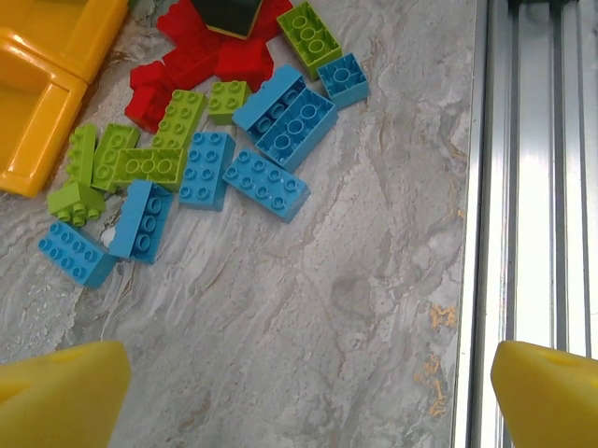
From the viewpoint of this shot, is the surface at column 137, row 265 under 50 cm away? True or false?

True

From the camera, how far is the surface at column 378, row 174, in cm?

28.4

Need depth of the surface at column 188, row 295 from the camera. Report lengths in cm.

29.2

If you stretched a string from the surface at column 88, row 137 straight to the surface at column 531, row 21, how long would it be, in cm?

39.5

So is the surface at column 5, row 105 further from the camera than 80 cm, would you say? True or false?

False

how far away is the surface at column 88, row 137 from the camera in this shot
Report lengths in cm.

33.6

